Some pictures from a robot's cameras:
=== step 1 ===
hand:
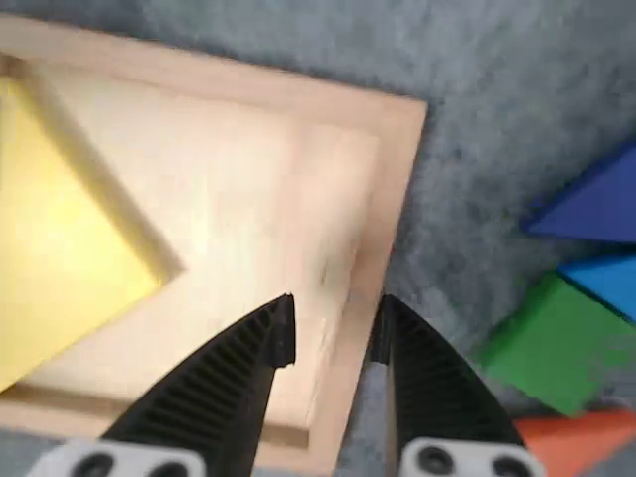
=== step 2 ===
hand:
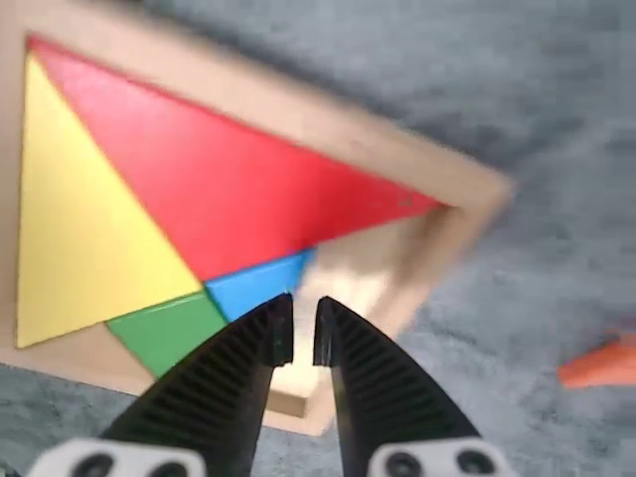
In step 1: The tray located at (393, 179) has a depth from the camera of 13 centimeters.
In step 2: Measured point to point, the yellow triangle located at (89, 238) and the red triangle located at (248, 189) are 5 centimeters apart.
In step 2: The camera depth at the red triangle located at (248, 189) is 11 centimeters.
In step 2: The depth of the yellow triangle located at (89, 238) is 12 centimeters.
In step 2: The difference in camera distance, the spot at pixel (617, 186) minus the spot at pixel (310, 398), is -5 centimeters.
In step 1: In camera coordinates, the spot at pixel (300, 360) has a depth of 15 centimeters.
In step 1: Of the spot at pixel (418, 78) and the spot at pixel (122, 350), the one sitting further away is the spot at pixel (122, 350).
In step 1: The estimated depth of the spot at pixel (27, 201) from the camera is 13 centimeters.
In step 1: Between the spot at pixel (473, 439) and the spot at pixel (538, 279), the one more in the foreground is the spot at pixel (473, 439).
